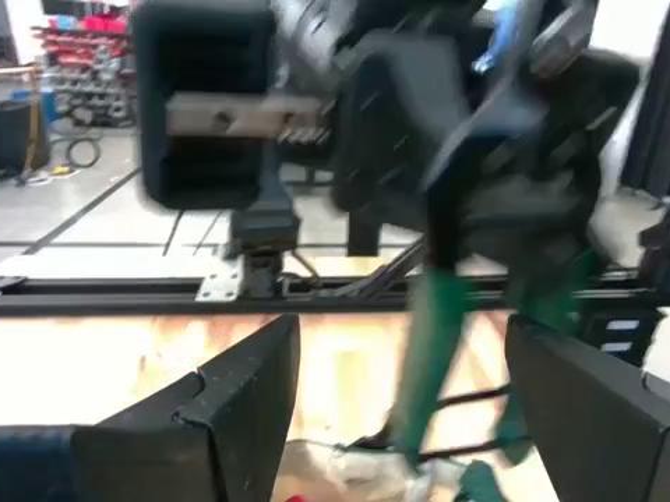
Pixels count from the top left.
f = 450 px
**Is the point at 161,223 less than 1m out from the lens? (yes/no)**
No.

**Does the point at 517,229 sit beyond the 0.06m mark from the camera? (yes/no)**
Yes.

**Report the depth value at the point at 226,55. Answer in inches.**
About 4.9in.

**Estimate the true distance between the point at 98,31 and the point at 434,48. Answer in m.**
About 5.663m.

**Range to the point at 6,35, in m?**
About 4.471m.

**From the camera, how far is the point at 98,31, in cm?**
About 475.5cm.

